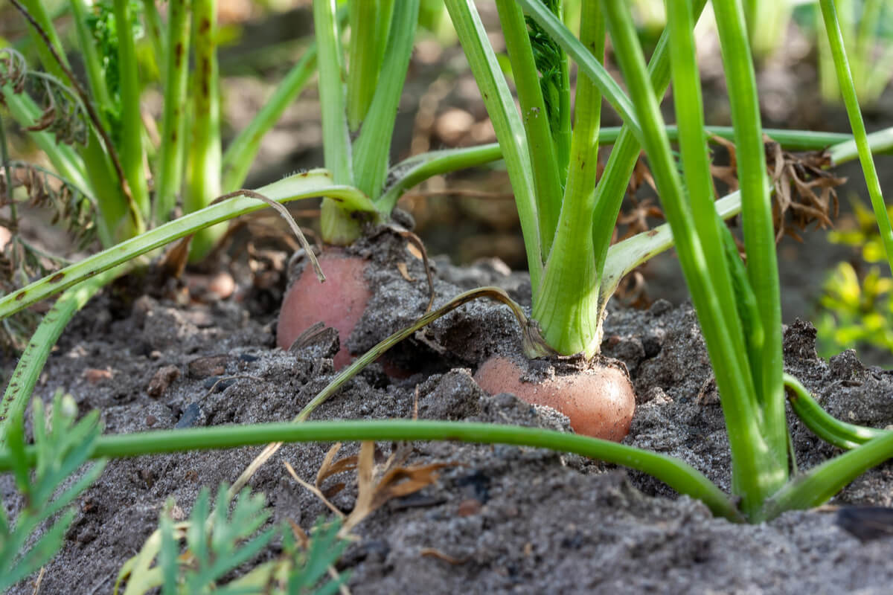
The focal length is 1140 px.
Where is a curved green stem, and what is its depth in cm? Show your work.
Location: (826, 420)
Opposite edges: (784, 383), (863, 443)
Apparent span = √((863 − 784)² + (443 − 383)²) = 99 px
Actual span ≈ 2.2 cm
Depth = focal length × actual span / apparent span = 1140 × 2.2 / 99 = 25.3 cm
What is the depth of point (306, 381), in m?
0.307
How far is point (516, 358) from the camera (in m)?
0.287
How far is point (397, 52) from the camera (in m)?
0.334
